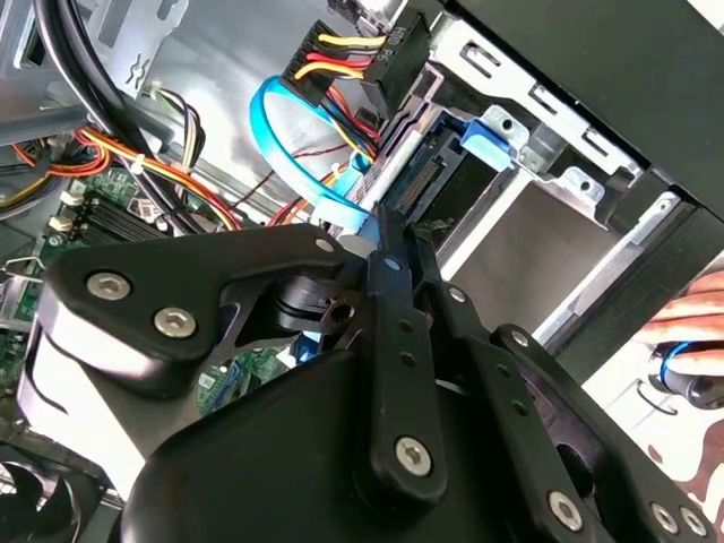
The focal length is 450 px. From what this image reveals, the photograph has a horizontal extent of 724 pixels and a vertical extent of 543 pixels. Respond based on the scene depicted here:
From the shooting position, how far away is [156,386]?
0.068 meters

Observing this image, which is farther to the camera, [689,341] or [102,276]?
[689,341]

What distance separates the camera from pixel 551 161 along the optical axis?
15.2 centimetres

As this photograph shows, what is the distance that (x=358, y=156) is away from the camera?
21.4cm

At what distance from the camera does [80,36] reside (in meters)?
0.165

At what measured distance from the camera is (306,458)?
0.064 m

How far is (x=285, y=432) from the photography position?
0.066 m

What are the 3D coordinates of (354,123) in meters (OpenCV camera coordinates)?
(-0.002, -0.062, 0.190)

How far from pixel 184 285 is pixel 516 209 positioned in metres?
0.237

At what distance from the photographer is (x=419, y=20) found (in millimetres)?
118

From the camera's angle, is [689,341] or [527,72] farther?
[689,341]

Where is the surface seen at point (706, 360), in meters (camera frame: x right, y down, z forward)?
(0.251, 0.066, 0.321)

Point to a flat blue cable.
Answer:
(263, 127)

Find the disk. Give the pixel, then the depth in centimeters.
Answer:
[430, 174], 15.9 centimeters

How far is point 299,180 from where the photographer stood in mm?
145

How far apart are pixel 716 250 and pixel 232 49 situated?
0.269m

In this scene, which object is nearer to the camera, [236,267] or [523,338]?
[236,267]

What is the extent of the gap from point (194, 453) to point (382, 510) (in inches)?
1.04

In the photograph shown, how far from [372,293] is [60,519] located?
0.333 meters
